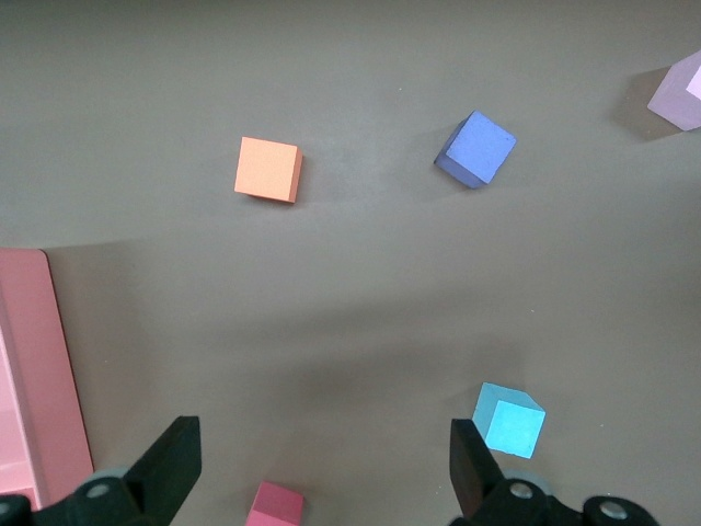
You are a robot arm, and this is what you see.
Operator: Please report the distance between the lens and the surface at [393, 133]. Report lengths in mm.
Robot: Somewhere near 516 mm.
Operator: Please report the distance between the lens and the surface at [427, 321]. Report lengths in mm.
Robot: Somewhere near 541 mm.
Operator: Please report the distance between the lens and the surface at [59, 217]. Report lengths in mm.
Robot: Somewhere near 513 mm.
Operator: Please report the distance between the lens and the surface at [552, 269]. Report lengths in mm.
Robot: Somewhere near 539 mm.
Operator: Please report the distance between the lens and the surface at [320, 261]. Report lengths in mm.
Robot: Somewhere near 529 mm.
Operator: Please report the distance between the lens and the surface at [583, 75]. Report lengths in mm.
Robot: Somewhere near 515 mm.
